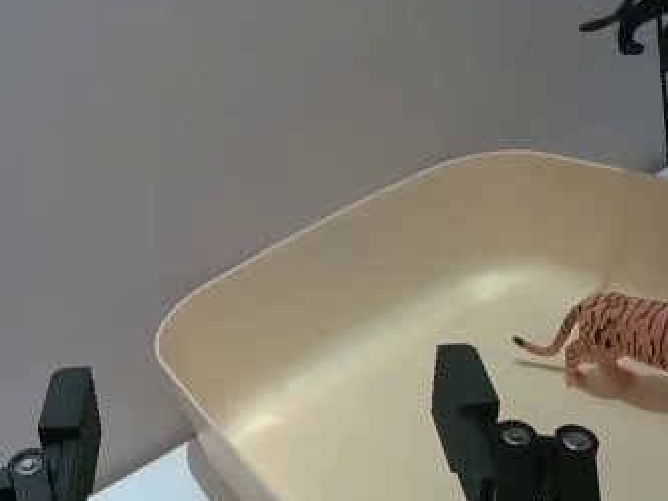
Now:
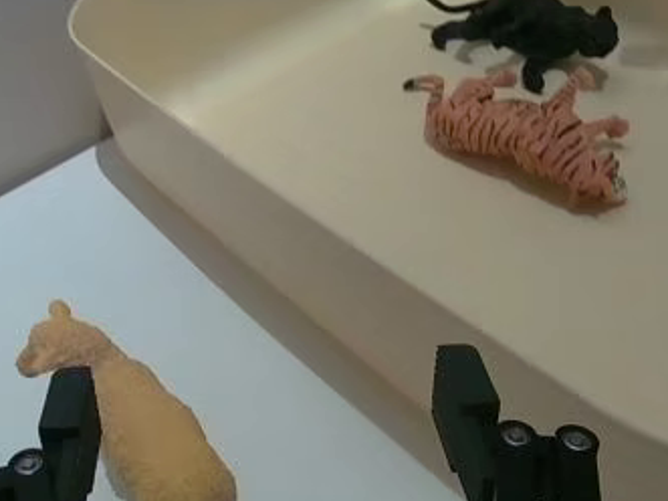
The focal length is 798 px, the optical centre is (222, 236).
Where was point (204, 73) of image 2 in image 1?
[286, 374]
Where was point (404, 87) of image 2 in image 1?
hidden
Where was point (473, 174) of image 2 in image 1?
hidden
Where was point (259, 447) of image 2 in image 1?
out of view
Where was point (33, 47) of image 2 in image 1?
[123, 357]
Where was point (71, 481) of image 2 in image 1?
on the gripper
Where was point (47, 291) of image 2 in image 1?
out of view
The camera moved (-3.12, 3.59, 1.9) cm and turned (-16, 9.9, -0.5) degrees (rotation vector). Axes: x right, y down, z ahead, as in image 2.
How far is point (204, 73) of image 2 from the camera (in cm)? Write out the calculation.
Match in image 1: (286, 374)
Lens distortion: small
Corrected for the turn = (286, 374) rotated by (16, -9.9, 0.5) degrees = (147, 149)
Parallax in y = 149 - 73 = 76 px
Pixels from centre = 149 - 236 = -87 px
Depth = (focal length * move down - pixels from centre * move ahead) / parallax = (798 * 3.59 - (-87) * 1.9) / 76 = (2864.82 - (-165.3)) / 76 = 3030.12 / 76 = 39.9 cm
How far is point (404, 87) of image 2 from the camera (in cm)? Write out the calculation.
Match in image 1: hidden, so can't triangulate
Depth by eye: about 39.5 cm
